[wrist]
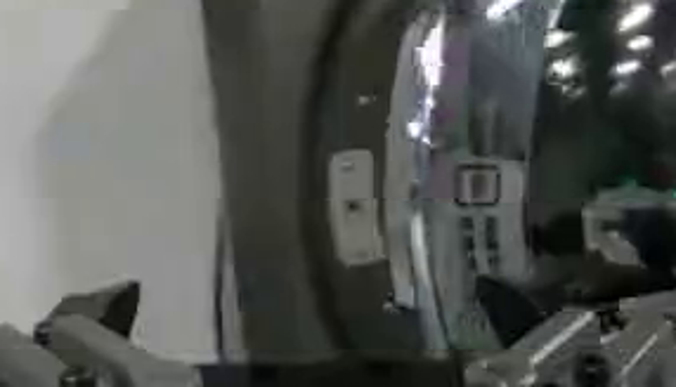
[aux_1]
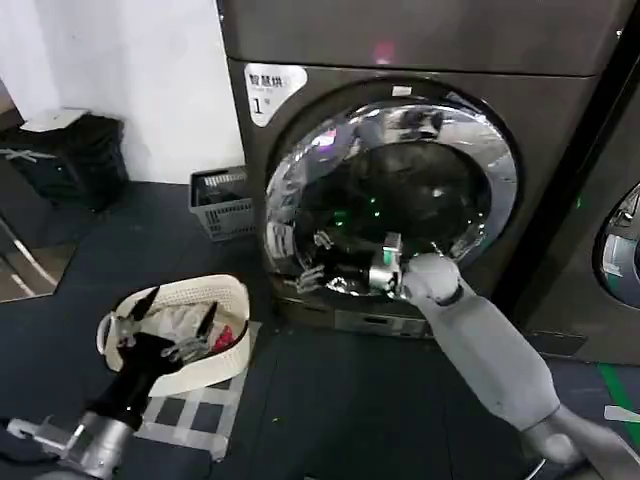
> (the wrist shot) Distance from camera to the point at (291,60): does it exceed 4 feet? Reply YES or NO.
NO.
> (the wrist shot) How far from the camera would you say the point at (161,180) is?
4.1 feet.
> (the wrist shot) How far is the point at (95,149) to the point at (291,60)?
2.4 feet.
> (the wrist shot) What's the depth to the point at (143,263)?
4.1 feet.
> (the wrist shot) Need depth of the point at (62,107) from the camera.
4.0 feet.
